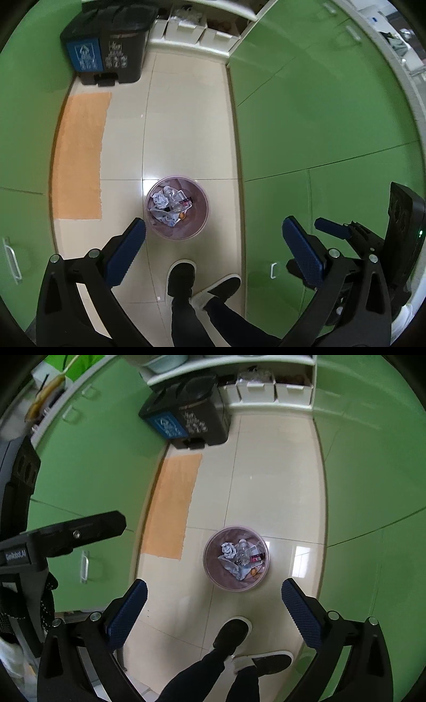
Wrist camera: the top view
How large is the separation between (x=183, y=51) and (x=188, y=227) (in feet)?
3.21

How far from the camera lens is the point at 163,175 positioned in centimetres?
69.3

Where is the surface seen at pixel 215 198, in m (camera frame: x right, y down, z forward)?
(0.015, 0.118, 0.769)

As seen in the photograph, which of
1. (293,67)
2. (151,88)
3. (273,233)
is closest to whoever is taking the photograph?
(293,67)

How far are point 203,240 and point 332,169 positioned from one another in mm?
602

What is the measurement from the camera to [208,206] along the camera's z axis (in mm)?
534

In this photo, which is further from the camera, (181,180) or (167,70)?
(167,70)

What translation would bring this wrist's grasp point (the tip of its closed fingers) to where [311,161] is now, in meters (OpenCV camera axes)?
(0.293, -0.069, 0.290)

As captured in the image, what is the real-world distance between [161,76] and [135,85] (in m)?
0.15

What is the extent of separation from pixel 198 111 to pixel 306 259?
82.7cm

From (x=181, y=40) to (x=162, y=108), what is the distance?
0.46m

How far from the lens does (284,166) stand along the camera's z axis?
0.53 m

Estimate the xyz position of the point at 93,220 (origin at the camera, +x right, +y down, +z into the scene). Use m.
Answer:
(-0.510, 0.200, 0.541)

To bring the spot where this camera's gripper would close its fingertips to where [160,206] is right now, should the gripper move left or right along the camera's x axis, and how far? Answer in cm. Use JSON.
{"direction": "left", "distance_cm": 20.0}

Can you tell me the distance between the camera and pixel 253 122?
701 mm

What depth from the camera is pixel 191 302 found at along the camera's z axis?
0.60 metres

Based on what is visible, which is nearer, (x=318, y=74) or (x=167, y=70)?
(x=318, y=74)

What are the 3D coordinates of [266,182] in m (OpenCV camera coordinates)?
(0.213, 0.040, 0.620)

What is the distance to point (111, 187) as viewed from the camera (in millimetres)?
597

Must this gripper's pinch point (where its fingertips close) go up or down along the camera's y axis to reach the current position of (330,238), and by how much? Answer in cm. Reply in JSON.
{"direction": "down", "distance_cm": 14.9}

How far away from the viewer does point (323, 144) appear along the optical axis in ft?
1.23

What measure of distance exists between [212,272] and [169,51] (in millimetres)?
1266

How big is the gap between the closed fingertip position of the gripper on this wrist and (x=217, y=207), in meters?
0.65

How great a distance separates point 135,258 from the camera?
587 millimetres

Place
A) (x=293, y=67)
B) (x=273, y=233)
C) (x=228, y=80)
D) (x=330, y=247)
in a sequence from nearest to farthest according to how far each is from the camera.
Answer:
(x=330, y=247) < (x=293, y=67) < (x=273, y=233) < (x=228, y=80)

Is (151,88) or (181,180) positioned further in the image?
(151,88)

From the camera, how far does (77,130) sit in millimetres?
555
